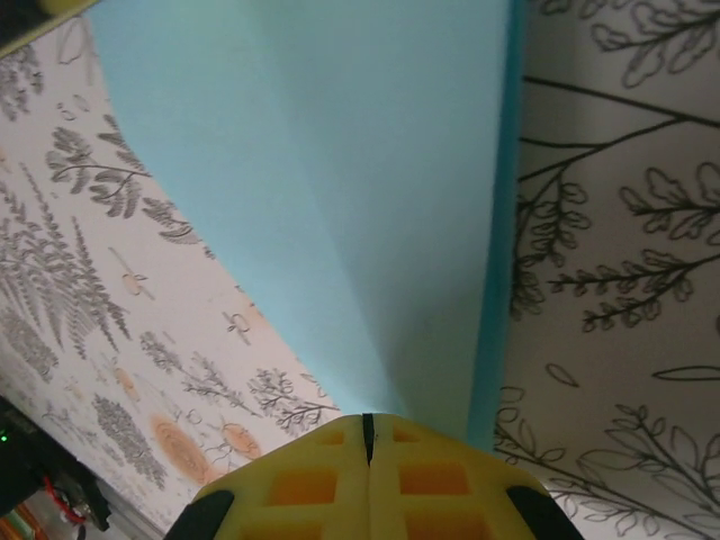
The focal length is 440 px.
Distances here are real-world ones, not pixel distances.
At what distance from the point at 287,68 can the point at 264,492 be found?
0.068 metres

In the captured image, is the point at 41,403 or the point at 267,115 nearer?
the point at 267,115

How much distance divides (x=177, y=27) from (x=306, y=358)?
0.254ft

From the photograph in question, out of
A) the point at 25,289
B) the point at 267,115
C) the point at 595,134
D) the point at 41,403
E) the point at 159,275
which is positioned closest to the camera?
the point at 595,134

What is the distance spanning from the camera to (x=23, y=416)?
0.369 meters

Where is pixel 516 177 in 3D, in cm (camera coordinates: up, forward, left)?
(1.3, 6.3, -2.2)

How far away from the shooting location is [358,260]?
3.33 inches

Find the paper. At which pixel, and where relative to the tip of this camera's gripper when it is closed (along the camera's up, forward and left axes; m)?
[338,201], offset (0.048, -0.012, 0.006)

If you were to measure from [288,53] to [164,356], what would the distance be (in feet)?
0.401

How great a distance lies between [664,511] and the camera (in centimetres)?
7.4

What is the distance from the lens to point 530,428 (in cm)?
8.2

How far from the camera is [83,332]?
7.62 inches

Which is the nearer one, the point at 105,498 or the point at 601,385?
the point at 601,385

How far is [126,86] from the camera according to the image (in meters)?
0.102

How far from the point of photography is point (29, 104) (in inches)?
5.11

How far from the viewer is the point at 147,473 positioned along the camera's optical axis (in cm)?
23.8

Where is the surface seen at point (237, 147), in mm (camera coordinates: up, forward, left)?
(25, 91, 26)

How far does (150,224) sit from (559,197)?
0.107 metres
